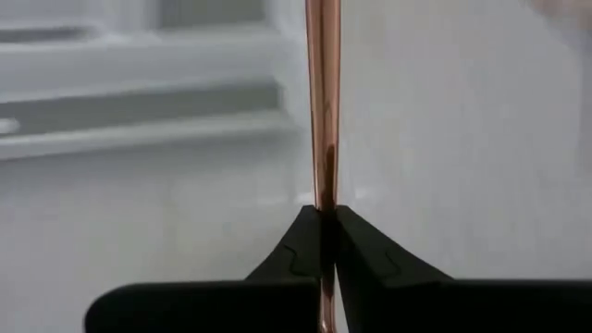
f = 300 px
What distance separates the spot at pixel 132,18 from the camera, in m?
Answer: 0.224 m from the camera.
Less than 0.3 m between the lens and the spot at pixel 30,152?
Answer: Yes.
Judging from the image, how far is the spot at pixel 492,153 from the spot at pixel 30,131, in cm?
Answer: Around 33.2 cm, point to point.
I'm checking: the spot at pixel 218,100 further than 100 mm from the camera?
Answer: Yes.
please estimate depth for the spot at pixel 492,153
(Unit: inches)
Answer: Estimated at 9.0 in.
